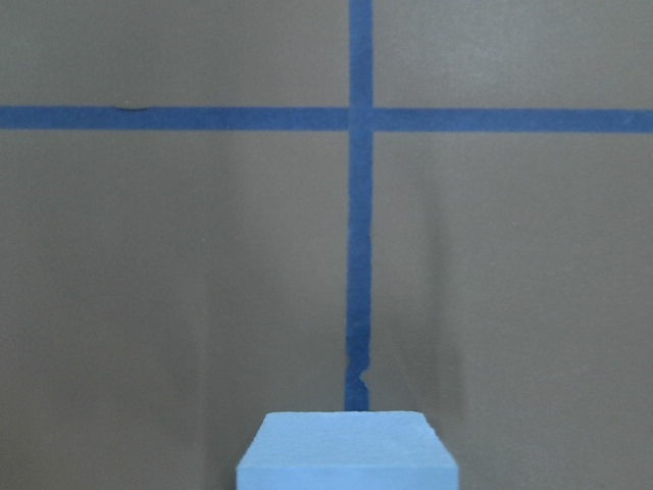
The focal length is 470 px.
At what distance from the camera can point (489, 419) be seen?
188 millimetres

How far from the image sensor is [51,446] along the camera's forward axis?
0.623ft

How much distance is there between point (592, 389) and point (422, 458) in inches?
3.84

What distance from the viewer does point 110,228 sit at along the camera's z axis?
19.6 cm

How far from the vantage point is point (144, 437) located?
0.19 meters

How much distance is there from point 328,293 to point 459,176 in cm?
7.2

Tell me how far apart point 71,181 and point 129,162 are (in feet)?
0.08

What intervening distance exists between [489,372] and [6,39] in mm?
246

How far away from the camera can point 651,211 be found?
191mm

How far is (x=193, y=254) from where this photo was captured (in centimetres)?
19.4

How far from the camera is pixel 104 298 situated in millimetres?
194

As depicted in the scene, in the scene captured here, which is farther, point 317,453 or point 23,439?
point 23,439

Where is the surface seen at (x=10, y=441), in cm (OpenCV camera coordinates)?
(-12.8, 7.9, 19.0)

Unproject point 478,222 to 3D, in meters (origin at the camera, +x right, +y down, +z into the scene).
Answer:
(0.062, -0.010, 0.193)

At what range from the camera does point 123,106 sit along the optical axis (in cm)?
19.9

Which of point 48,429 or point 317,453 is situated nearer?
point 317,453

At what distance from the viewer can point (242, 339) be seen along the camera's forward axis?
191 mm

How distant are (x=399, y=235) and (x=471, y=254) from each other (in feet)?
0.10

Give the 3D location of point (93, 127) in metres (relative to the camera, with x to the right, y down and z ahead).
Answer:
(-0.098, -0.050, 0.199)

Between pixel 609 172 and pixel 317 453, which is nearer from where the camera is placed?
pixel 317 453

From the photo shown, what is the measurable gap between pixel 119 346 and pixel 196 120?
0.10 metres
